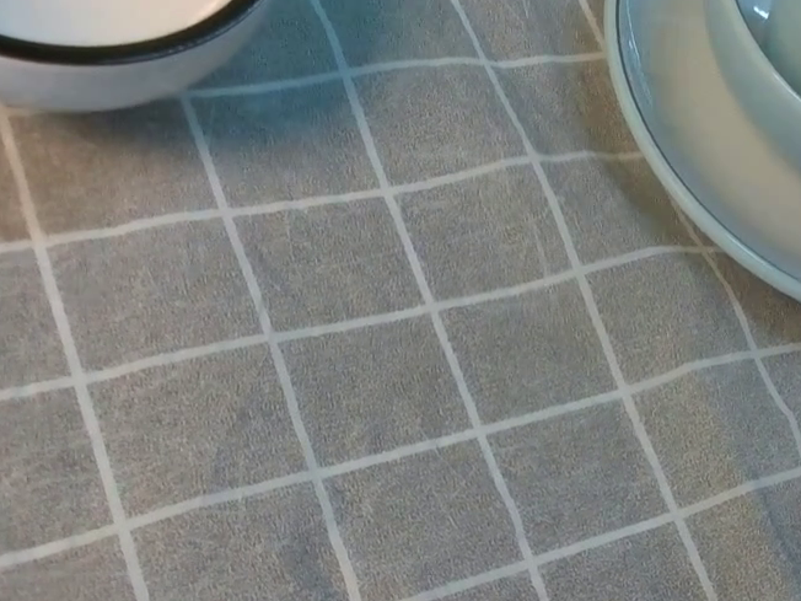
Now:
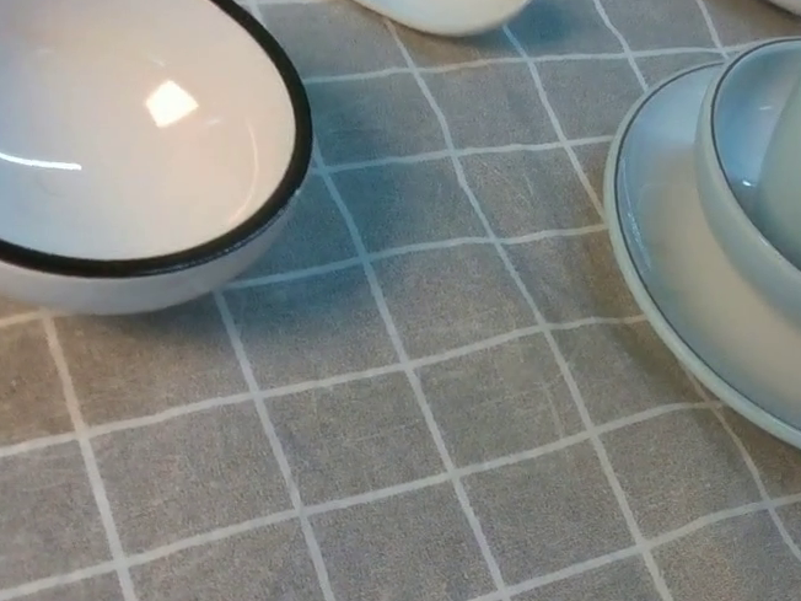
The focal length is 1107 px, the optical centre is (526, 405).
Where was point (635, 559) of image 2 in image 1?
[616, 404]
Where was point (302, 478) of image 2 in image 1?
[273, 303]
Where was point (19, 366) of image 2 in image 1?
out of view
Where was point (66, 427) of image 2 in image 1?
[22, 234]
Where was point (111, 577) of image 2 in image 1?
[68, 393]
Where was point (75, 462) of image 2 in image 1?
[31, 272]
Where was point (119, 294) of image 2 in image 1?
[76, 86]
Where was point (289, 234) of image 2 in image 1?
[263, 40]
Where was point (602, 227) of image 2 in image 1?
[600, 56]
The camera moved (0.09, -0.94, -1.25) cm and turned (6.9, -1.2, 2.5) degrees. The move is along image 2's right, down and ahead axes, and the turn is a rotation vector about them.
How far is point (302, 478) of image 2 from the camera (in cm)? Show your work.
Match in image 1: (273, 303)
Lens distortion: small
With the camera's turn undone = (273, 303) rotated by (-6.9, 1.2, -2.5) degrees = (297, 447)
Parallax in y = 447 - 478 = -31 px
Pixels from centre = 447 - 405 = 42 px
Depth = (focal length * move down - pixels from centre * move ahead) / parallax = (1107 * (-0.94) - 42 * (-1.25)) / (-31) = (-1040.58 - (-52.5)) / (-31) = -988.08 / (-31) = 31.9 cm
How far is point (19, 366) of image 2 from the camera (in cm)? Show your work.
Match in image 1: out of view, so can't triangulate
Depth ~ 30.3 cm
